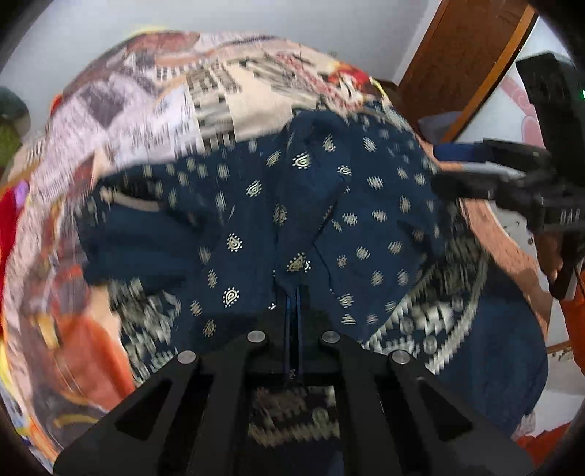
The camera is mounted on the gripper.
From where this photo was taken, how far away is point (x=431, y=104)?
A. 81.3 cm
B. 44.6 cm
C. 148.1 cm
C
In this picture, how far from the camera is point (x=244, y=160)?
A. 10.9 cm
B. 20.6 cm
B
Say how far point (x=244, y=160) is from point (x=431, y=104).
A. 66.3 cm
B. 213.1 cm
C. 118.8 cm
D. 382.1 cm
B
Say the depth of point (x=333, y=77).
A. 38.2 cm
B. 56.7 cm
A
